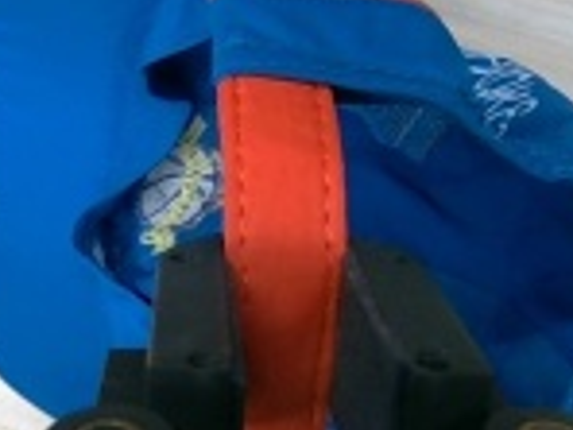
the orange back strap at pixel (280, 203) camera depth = 11.2 centimeters
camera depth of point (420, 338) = 8.2 centimeters
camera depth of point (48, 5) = 29.9 centimeters
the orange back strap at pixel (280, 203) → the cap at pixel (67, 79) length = 20.9 centimeters
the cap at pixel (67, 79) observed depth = 29.9 centimeters
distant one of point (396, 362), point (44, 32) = Point (44, 32)
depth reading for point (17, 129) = 30.5 centimeters
